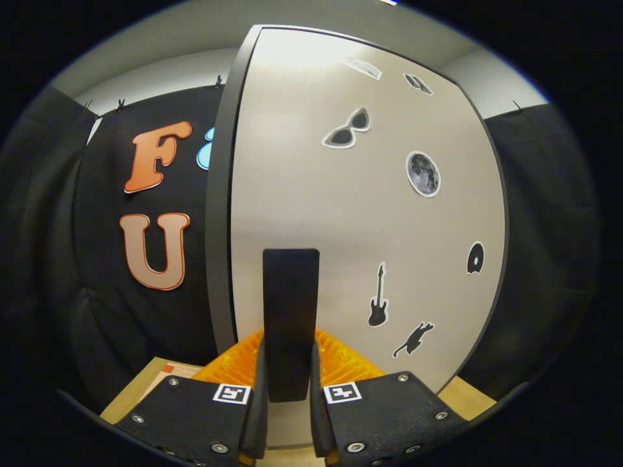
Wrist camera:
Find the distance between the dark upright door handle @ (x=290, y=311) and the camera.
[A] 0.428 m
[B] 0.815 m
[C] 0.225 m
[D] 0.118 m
[D]

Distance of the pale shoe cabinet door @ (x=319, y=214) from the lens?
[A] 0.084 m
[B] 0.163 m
[B]

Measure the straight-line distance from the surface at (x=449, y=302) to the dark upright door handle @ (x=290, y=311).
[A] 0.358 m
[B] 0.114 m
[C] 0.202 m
[C]

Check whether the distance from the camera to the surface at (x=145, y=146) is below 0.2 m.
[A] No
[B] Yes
[A]

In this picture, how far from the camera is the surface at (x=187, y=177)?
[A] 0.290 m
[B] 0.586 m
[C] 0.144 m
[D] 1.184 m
[B]

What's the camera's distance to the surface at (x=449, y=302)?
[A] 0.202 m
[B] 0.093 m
[A]

